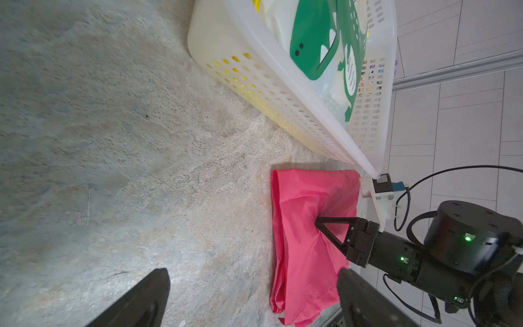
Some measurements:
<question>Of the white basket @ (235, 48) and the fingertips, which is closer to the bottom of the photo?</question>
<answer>The fingertips are nearer the bottom of the photo than the white basket @ (235, 48).</answer>
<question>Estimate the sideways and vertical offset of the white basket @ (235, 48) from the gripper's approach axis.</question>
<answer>In gripper coordinates, pointing the fingers straight at the white basket @ (235, 48) calls for a shift of 13 mm left and 99 mm up.</answer>
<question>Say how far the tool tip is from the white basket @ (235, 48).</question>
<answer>The gap from the gripper tips to the white basket @ (235, 48) is around 121 mm.</answer>
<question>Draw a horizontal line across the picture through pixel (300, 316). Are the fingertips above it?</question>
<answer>Yes.</answer>
